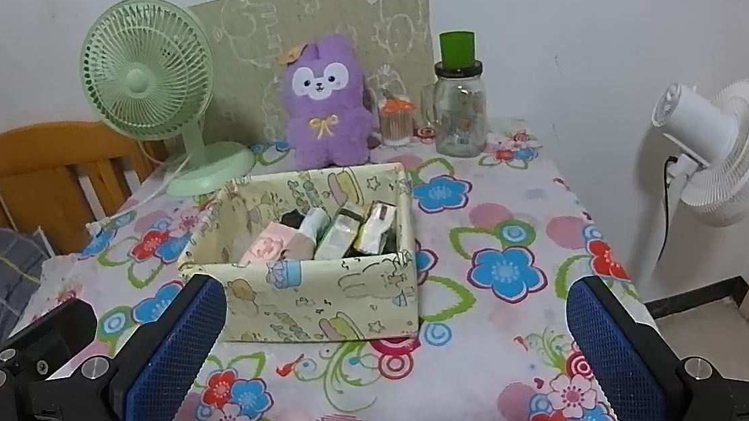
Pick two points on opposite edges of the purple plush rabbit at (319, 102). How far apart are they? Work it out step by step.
Actual span ≈ 12.2 cm
Endpoints: (286, 106), (362, 97)
Apparent span = √((362 − 286)² + (106 − 97)²) = 77 px
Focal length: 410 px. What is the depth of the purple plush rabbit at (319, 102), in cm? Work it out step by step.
Depth = focal length × actual span / apparent span = 410 × 12.2 / 77 = 65.0 cm
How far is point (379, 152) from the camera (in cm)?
68.0
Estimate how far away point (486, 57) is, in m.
0.703
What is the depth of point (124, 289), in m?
0.412
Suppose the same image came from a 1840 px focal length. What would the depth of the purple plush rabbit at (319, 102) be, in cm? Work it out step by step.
Depth = focal length × actual span / apparent span = 1840 × 12.2 / 77 = 291.5 cm
